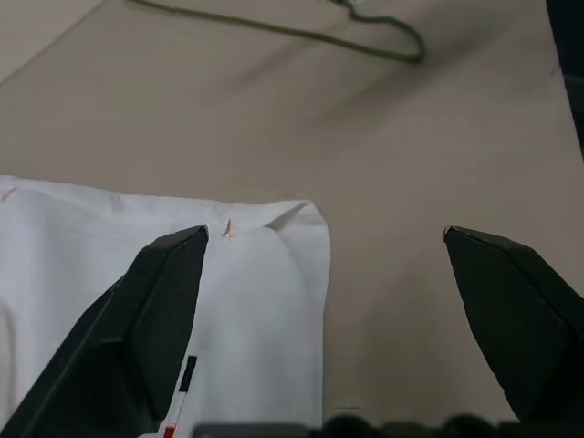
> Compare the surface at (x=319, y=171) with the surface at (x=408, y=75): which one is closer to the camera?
surface at (x=319, y=171)
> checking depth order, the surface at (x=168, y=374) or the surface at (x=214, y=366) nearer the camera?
surface at (x=168, y=374)
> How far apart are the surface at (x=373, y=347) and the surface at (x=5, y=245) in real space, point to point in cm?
17.2
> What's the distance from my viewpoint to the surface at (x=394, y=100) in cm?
23.3
